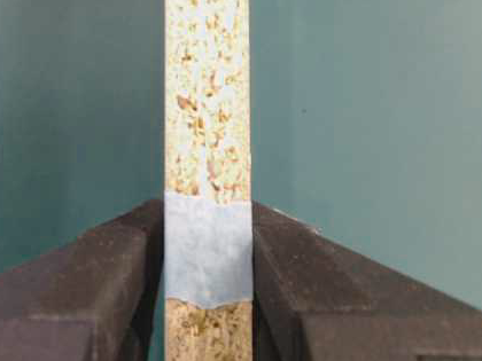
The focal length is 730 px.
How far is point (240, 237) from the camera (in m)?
0.15
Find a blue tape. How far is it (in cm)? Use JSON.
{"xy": [208, 250], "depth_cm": 15.3}
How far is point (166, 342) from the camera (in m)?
0.15
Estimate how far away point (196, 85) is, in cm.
15.5
